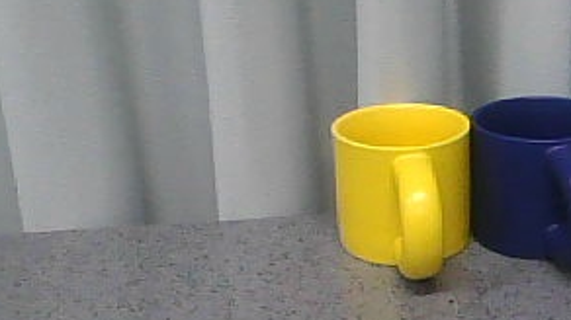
The scene depth at the yellow mug is five hundred sixty-nine millimetres.
The real width of the yellow mug is roughly eighty-three millimetres.
